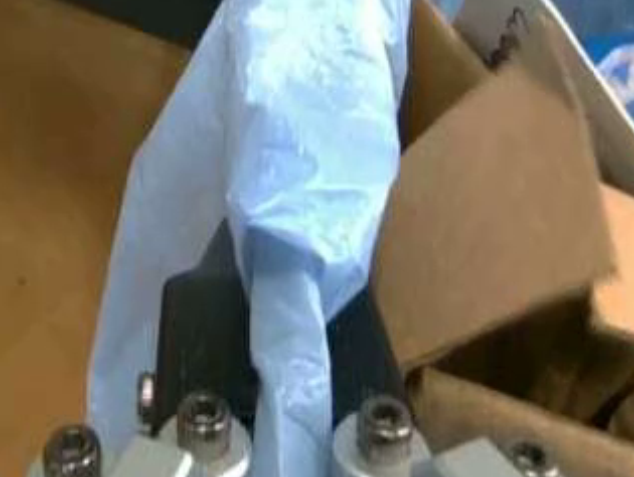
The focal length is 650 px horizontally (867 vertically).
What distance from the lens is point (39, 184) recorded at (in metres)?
0.99

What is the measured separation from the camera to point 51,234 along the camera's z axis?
3.147ft

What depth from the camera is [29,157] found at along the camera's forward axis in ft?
3.27

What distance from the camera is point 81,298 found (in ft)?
3.09

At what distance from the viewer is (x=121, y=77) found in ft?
3.82

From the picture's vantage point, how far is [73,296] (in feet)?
3.07

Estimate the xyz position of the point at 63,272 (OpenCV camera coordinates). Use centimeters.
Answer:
(-38.5, 3.9, 94.4)

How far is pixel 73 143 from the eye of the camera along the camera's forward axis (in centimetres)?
105.2

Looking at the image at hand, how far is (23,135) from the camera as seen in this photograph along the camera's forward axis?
1.01 meters

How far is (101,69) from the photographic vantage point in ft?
3.77

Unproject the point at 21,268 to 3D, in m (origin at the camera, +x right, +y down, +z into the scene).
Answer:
(-0.438, 0.034, 0.911)

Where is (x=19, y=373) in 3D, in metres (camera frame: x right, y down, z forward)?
(-0.412, 0.141, 0.848)
